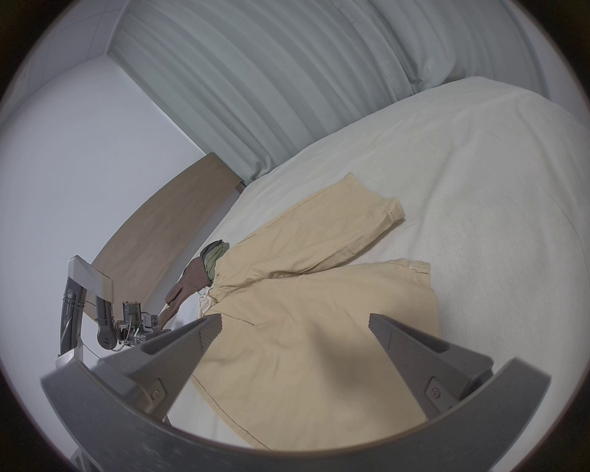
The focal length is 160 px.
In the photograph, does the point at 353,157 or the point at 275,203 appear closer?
the point at 353,157

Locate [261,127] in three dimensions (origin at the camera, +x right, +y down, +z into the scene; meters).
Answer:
(-0.246, -0.818, 1.037)

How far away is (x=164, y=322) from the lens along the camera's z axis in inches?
16.01

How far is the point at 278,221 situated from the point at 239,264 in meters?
0.158

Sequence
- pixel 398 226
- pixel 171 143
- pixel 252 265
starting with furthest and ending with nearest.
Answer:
1. pixel 171 143
2. pixel 252 265
3. pixel 398 226

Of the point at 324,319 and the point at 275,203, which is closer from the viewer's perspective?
the point at 324,319

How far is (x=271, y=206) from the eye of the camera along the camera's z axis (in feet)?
1.947

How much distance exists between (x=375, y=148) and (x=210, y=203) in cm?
115.5

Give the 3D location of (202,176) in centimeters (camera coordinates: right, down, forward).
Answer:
(-74.3, -48.7, 112.8)

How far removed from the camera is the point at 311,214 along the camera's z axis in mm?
342

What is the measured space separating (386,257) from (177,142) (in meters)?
1.637

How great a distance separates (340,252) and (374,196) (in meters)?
0.136

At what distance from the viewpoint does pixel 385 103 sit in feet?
2.332

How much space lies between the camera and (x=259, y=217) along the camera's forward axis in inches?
23.25

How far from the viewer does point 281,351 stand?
0.180 m

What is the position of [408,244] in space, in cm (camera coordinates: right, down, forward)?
(13.7, 0.9, 16.6)

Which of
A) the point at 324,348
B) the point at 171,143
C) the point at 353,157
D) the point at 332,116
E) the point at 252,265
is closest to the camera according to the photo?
the point at 324,348

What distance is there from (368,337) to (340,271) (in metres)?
0.076

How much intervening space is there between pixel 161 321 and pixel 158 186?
0.974m

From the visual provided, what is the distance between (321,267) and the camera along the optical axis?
0.697ft

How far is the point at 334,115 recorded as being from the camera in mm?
861

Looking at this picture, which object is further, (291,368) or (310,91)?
(310,91)

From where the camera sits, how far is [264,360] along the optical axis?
0.598ft
